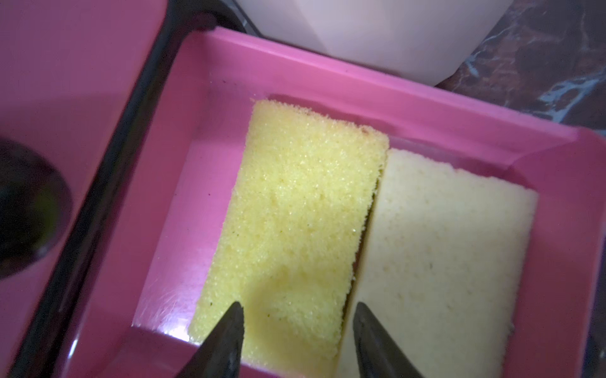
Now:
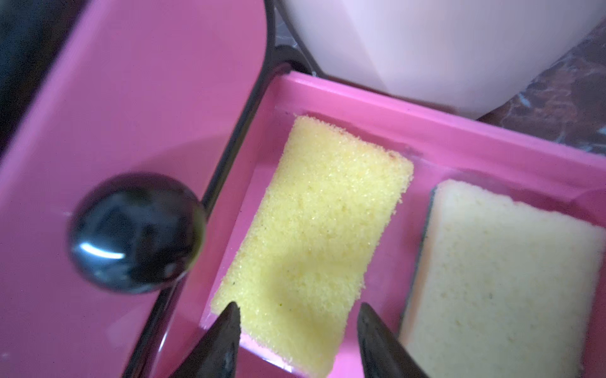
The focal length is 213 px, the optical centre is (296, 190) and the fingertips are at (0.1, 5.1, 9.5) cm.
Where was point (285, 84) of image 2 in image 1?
[214, 44]
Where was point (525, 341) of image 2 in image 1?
[463, 307]
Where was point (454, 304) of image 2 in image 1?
[396, 277]
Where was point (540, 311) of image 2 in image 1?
[477, 276]
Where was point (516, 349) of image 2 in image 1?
[454, 315]
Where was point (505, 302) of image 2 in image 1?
[444, 270]
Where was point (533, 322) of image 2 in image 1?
[470, 287]
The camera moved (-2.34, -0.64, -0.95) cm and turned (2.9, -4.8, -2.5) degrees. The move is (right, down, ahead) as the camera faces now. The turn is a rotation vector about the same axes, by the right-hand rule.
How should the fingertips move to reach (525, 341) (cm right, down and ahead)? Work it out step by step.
Match in image 1: (463, 307)
Lens distortion: small
Without the rotation = (463, 307) rotated by (-2.9, 4.8, 2.5) degrees = (494, 339)
Shift in x = 494 - 525 = -31 px
Pixels from centre = 494 - 296 = 198 px
Depth = (focal length * move right - pixels from centre * move ahead) / shift = (213 * (-2.34) - 198 * (-0.95)) / (-31) = (-498.42 - (-188.1)) / (-31) = -310.32 / (-31) = 10.0 cm
Right of the camera: about 10.8 cm
Down from the camera: about 6.6 cm
Offset = (right, down, depth) - fingertips = (10.8, 6.6, 10.0) - (0.1, 5.1, 9.5) = (10.7, 1.5, 0.5) cm
Would closing now pinch that exact spot? no
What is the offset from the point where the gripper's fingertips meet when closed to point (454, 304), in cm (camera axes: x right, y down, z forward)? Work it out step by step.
Match in image 1: (396, 277)
Lens distortion: small
Without the rotation = (396, 277) rotated by (-2.9, 4.8, 2.5) degrees = (417, 299)
Shift in x = 417 - 454 = -37 px
Pixels from centre = 417 - 296 = 121 px
Depth = (focal length * move right - pixels from centre * move ahead) / shift = (213 * (-2.34) - 121 * (-0.95)) / (-37) = (-498.42 - (-114.95)) / (-37) = -383.47 / (-37) = 10.4 cm
Right of the camera: about 7.8 cm
Down from the camera: about 5.2 cm
Offset = (right, down, depth) - fingertips = (7.8, 5.2, 10.4) - (0.1, 5.1, 9.5) = (7.7, 0.1, 0.9) cm
Would closing now pinch that exact spot? no
